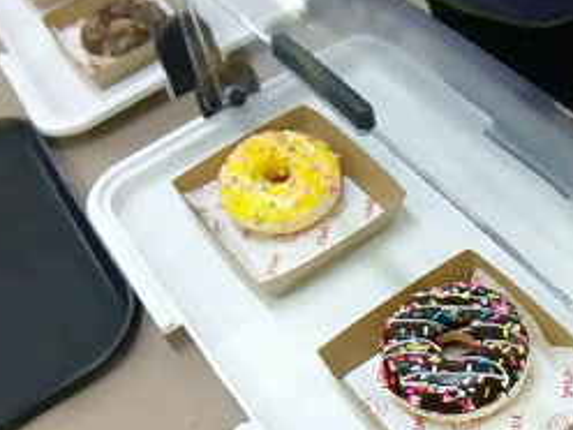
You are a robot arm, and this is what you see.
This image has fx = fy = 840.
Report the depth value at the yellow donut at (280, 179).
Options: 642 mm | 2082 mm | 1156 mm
642 mm
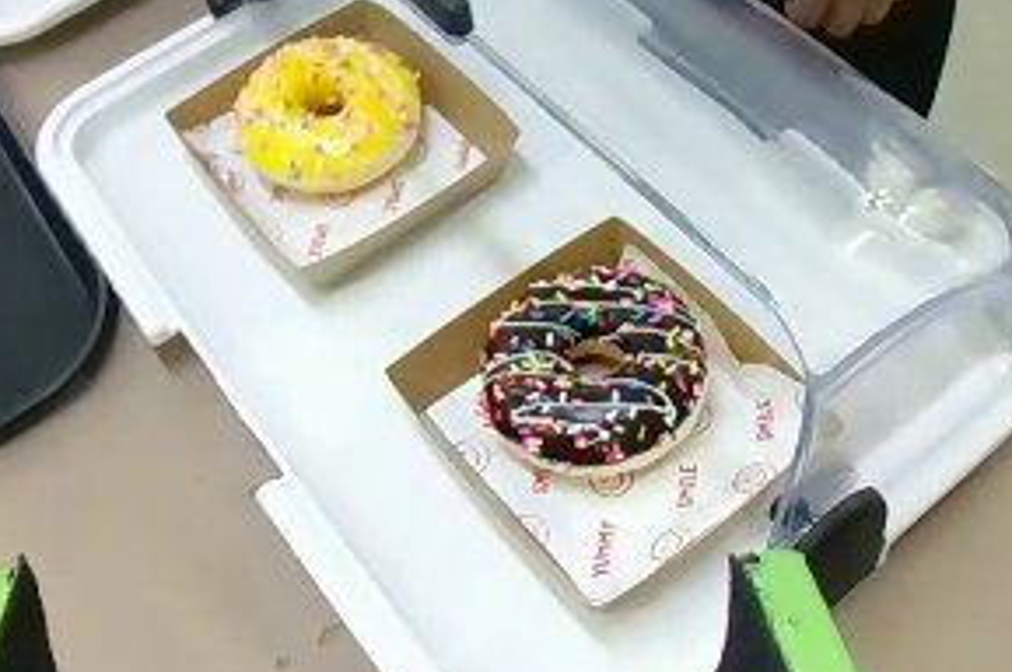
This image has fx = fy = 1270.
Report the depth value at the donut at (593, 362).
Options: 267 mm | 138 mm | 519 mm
519 mm
